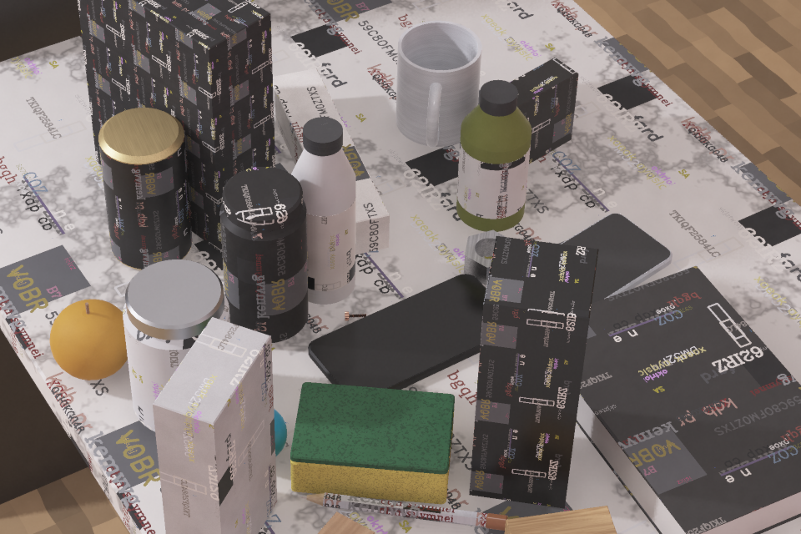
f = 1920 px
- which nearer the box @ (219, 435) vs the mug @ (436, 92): the box
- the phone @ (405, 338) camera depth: 148cm
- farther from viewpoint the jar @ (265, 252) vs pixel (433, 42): pixel (433, 42)
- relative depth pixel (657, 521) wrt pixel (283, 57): -38cm
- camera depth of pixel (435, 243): 157cm
